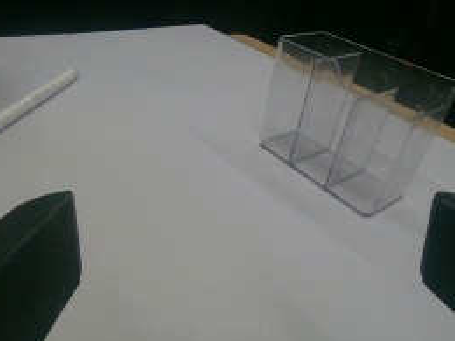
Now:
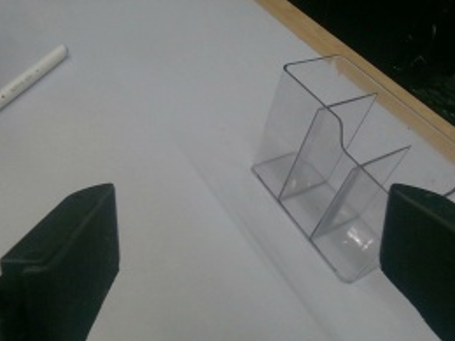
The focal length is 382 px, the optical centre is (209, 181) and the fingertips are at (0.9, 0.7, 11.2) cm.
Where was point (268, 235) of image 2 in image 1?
[286, 190]
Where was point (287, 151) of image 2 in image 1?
[288, 131]
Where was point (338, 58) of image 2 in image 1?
[324, 34]
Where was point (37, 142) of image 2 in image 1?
[62, 135]
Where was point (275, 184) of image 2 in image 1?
[284, 152]
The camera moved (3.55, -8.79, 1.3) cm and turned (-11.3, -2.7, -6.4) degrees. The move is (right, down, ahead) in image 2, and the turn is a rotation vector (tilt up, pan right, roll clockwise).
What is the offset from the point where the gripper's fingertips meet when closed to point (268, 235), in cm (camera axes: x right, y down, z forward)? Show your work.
Match in image 1: (286, 190)
Lens distortion: small
Without the rotation = (286, 190) rotated by (11.3, 2.7, 6.4) degrees = (309, 124)
Shift in y = 124 - 235 = -111 px
Pixels from centre = 124 - 181 = -57 px
Depth = (focal length × move down - pixels from centre × move ahead) / shift = (382 × (-8.79) - (-57) × 1.3) / (-111) = (-3357.78 - (-74.1)) / (-111) = -3283.68 / (-111) = 29.6 cm
Right of the camera = (x - centre x) × depth / focal length = (268 - 209) × 29.6 / 382 = 4.6 cm
Down from the camera = (y - centre y) × depth / focal length = (235 - 181) × 29.6 / 382 = 4.2 cm
From the fingertips = (right, down, depth) - fingertips = (4.6, 4.2, 29.6) - (0.9, 0.7, 11.2) = (3.7, 3.5, 18.4) cm
Between the fingers? no
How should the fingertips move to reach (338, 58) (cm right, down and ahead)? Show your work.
Match in image 1: (324, 34)
Lens distortion: small
Without the rotation = (324, 34) rotated by (11.3, 2.7, 6.4) degrees = (379, -47)
Shift in y = -47 - 58 = -105 px
Pixels from centre = -47 - 181 = -228 px
Depth = (focal length × move down - pixels from centre × move ahead) / shift = (382 × (-8.79) - (-228) × 1.3) / (-105) = (-3357.78 - (-296.4)) / (-105) = -3061.38 / (-105) = 29.2 cm
Right of the camera = (x - centre x) × depth / focal length = (338 - 209) × 29.2 / 382 = 9.9 cm
Down from the camera = (y - centre y) × depth / focal length = (58 - 181) × 29.2 / 382 = -9.4 cm
From the fingertips = (right, down, depth) - fingertips = (9.9, -9.4, 29.2) - (0.9, 0.7, 11.2) = (9.0, -10.1, 18.0) cm
Between the fingers? no
